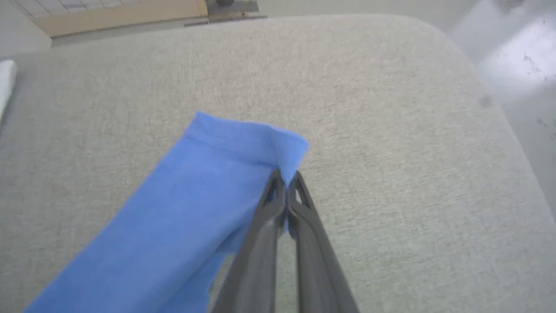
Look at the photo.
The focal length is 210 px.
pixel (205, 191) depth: 5.5 inches.
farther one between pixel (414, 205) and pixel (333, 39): Pixel (333, 39).
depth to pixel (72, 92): 6.3 inches.
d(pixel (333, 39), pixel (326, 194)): 6.0 inches.
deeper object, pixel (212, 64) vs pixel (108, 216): Pixel (212, 64).
